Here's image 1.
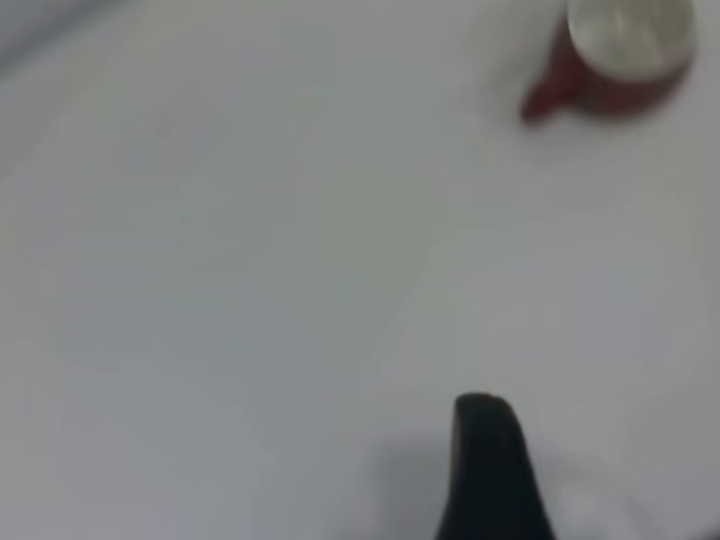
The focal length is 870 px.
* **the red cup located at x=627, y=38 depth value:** 591 millimetres
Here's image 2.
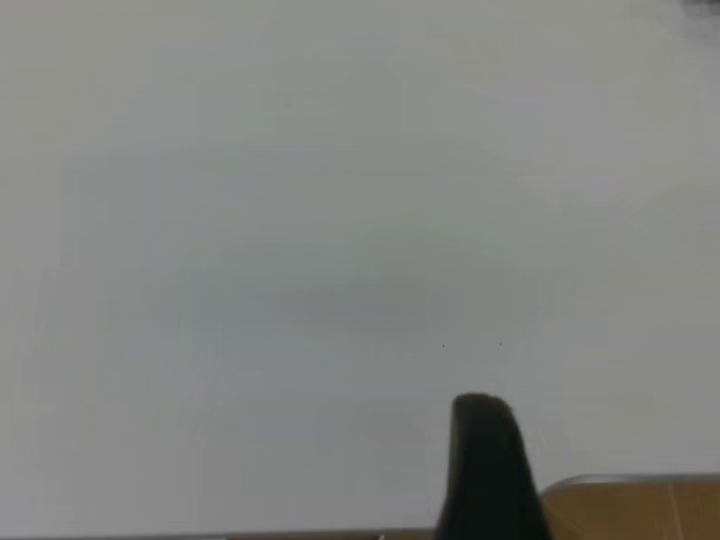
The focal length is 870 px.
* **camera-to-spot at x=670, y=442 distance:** 470 millimetres
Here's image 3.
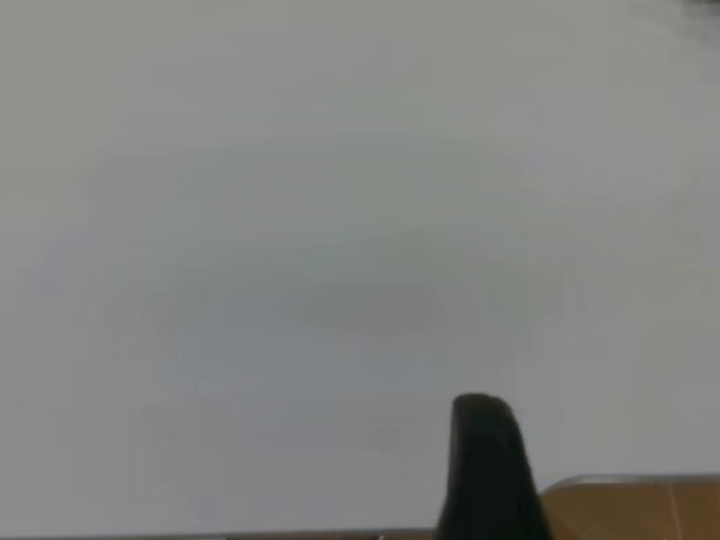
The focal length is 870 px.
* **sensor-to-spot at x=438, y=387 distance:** 482 millimetres
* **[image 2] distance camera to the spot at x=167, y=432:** 474 millimetres
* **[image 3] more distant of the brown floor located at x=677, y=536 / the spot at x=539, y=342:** the brown floor located at x=677, y=536
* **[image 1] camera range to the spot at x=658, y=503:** 584 millimetres
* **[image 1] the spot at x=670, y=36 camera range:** 579 millimetres
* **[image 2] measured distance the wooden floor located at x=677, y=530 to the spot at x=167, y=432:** 753 millimetres
